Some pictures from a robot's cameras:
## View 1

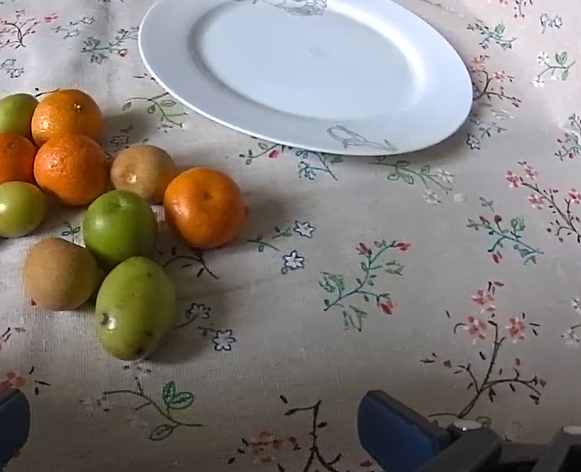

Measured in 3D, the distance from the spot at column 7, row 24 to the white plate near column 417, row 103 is 284 millimeters.
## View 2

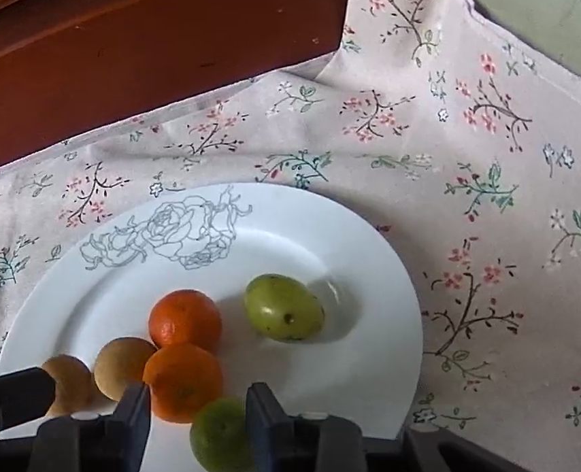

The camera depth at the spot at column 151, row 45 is 336 millimeters.
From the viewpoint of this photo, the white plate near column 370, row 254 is 239 millimeters away.
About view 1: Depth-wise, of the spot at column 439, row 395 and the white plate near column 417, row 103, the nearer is the spot at column 439, row 395.
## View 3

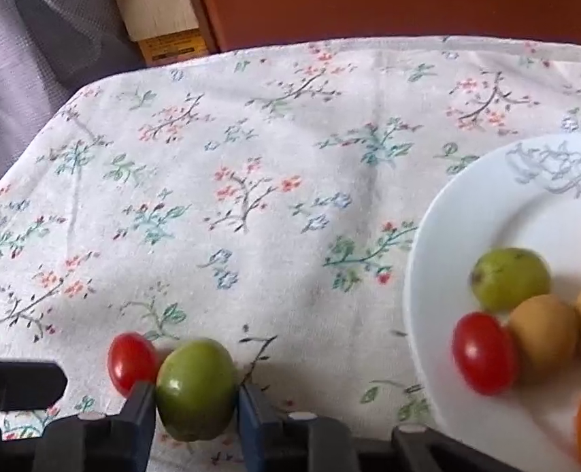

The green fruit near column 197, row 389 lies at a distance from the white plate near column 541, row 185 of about 176 millimeters.
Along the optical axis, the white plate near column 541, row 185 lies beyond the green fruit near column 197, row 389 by 75 millimeters.
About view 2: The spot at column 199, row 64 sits 356 millimeters from the camera.
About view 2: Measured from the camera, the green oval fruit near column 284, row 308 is 206 millimeters away.
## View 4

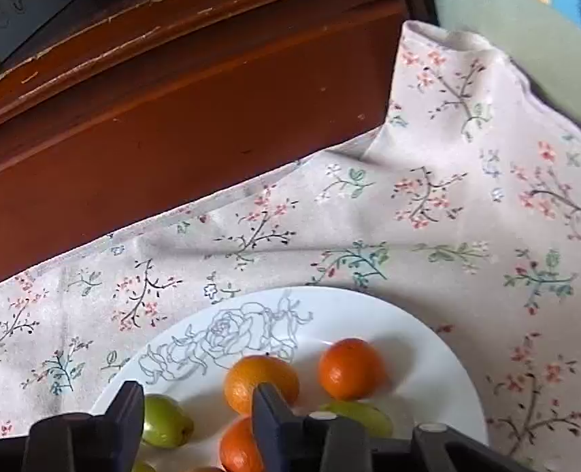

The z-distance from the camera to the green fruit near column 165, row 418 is 227 millimeters.
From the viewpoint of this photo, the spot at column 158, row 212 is 377 millimeters away.
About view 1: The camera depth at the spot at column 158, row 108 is 259 millimeters.
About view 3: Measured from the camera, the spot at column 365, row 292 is 203 millimeters away.
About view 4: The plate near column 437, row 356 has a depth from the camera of 228 millimeters.
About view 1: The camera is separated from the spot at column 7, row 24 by 302 millimeters.
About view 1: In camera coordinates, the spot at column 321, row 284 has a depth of 205 millimeters.
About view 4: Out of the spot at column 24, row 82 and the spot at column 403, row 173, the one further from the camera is the spot at column 403, row 173.
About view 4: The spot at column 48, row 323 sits 341 millimeters from the camera.
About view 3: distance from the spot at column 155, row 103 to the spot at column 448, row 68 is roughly 210 millimeters
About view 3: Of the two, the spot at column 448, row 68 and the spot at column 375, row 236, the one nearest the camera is the spot at column 375, row 236.
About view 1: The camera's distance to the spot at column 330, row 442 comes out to 164 millimeters.
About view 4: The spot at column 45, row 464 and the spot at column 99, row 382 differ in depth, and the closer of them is the spot at column 45, row 464.
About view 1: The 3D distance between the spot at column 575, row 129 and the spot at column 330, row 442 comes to 273 millimeters.
